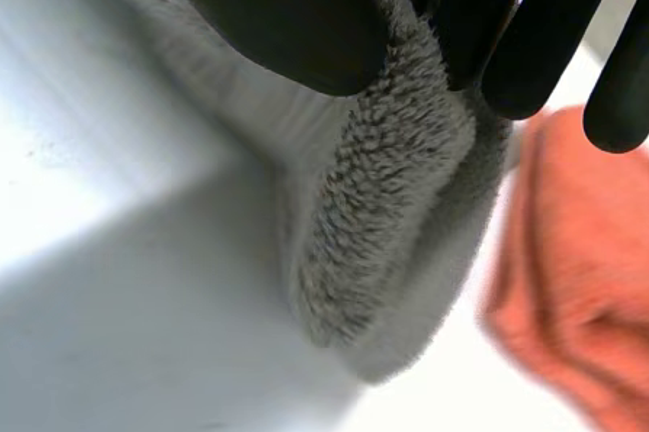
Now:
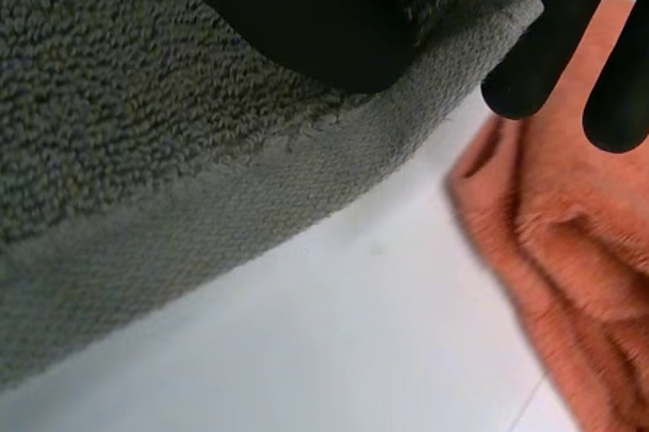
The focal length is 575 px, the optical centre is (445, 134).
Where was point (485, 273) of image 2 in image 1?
[544, 388]
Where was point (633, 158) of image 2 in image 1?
[631, 243]
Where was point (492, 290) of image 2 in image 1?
[555, 401]
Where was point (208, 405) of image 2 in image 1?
out of view
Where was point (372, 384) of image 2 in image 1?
out of view
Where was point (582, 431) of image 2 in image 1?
out of view
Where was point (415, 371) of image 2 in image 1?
out of view
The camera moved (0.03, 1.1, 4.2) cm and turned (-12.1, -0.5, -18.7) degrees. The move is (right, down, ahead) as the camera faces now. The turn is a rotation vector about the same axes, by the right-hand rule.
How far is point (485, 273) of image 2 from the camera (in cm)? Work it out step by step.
In image 1: (544, 388)
Lens distortion: small
Without the rotation = (544, 388) rotated by (12.1, 0.5, 18.7) degrees = (480, 273)
Parallax in x = 480 - 485 = -5 px, too small to triangulate
Depth ~ 25.1 cm
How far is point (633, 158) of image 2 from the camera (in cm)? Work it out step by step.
In image 1: (631, 243)
Lens distortion: small
Without the rotation = (631, 243) rotated by (12.1, 0.5, 18.7) degrees = (607, 176)
Parallax in x = 607 - 633 = -26 px
Pixels from centre = 607 - 445 = 162 px
Depth = (focal length * move right - pixels from centre * move ahead) / parallax = (575 * 0.03 - 162 * 4.2) / (-26) = (17.25 - 680.4) / (-26) = -663.15 / (-26) = 25.5 cm
